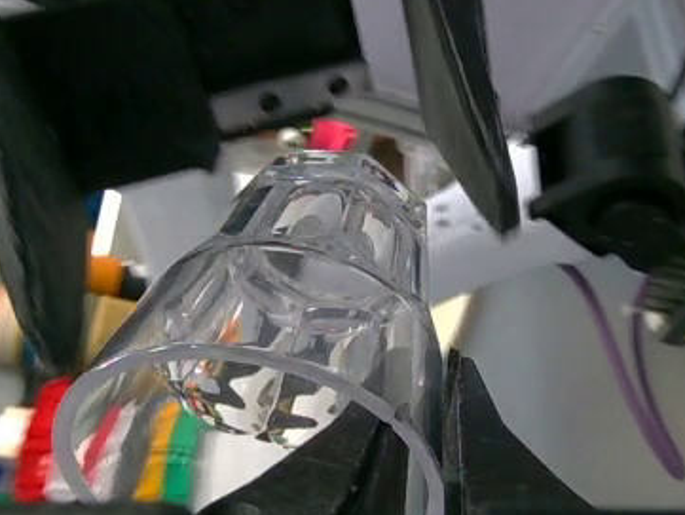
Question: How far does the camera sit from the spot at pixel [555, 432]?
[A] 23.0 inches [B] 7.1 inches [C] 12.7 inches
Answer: A

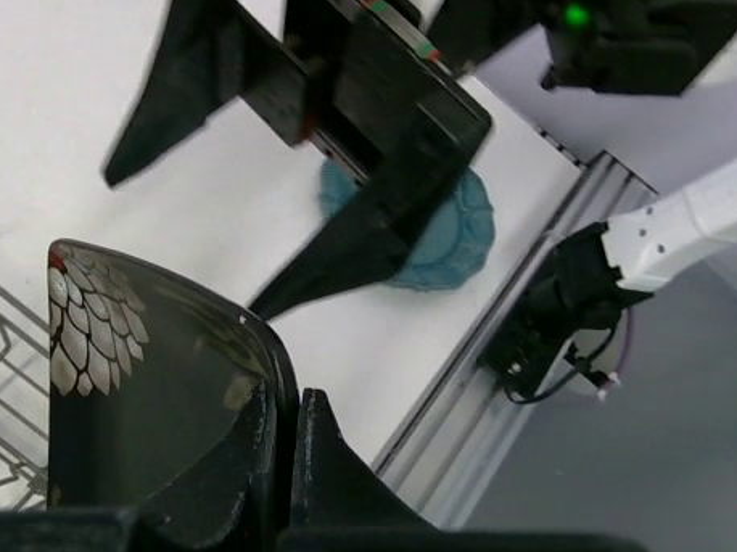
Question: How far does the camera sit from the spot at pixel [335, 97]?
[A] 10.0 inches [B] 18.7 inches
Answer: A

